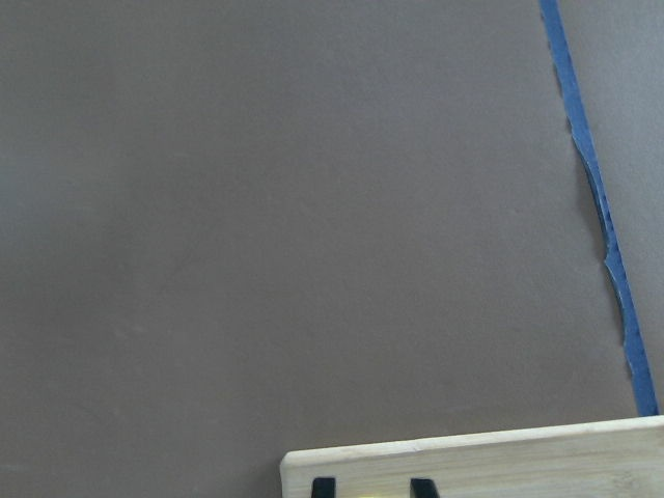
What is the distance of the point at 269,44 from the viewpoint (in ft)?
0.932

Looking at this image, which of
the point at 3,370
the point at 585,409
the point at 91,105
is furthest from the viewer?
the point at 91,105

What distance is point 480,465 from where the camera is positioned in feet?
0.729

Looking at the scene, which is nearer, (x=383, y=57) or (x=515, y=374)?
(x=515, y=374)

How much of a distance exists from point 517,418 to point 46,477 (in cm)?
24.4

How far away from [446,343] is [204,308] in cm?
13.0

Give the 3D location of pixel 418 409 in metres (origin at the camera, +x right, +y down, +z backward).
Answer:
(0.043, 0.082, -0.244)

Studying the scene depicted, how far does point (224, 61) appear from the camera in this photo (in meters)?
0.284

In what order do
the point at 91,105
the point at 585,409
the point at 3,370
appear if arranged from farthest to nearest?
the point at 91,105, the point at 3,370, the point at 585,409

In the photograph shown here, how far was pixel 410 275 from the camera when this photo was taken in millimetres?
257

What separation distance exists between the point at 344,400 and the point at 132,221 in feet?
0.503

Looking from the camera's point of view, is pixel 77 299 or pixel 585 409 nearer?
pixel 585 409

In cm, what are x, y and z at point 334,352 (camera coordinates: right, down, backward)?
(0.1, 5.5, -25.2)

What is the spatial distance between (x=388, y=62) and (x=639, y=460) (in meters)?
0.239

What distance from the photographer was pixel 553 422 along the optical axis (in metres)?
0.239

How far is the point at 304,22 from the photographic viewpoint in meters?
0.285

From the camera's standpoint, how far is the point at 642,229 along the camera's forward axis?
0.830 ft

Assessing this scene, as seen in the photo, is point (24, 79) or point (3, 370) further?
point (24, 79)

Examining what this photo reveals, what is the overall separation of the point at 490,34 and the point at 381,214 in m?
0.124

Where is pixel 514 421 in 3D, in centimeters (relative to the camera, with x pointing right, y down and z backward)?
(9.0, 8.7, -24.0)

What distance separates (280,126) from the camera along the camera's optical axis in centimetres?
27.5

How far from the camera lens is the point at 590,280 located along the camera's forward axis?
0.821 feet

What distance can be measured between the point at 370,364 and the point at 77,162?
0.667ft
